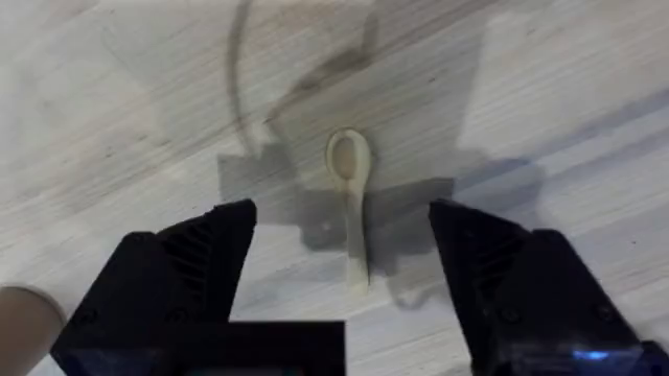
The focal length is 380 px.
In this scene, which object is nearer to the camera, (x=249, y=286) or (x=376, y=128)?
(x=376, y=128)

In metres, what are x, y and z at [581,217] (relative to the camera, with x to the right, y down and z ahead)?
(0.145, 0.021, 0.228)

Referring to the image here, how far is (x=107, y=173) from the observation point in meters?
0.234

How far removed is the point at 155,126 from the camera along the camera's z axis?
0.724 ft

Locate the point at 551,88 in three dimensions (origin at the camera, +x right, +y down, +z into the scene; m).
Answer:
(0.112, -0.050, 0.202)

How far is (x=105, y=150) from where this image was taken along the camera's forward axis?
0.748 ft

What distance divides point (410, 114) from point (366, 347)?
0.169m

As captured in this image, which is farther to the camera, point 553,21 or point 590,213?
point 590,213

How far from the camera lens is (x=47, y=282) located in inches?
10.49

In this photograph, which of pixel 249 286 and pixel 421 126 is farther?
pixel 249 286

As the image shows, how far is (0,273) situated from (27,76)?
0.481ft

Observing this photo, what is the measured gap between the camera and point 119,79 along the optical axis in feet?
0.695

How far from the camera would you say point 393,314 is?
0.858ft

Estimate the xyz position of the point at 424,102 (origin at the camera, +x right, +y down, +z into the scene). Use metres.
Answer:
(0.047, -0.043, 0.208)

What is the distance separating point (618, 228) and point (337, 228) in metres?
0.169

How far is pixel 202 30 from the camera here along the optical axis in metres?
0.200

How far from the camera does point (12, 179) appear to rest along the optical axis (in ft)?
0.783

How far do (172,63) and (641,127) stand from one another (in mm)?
256

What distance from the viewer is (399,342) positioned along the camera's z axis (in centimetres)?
27.0

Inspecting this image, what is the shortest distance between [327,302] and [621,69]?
21.7 cm
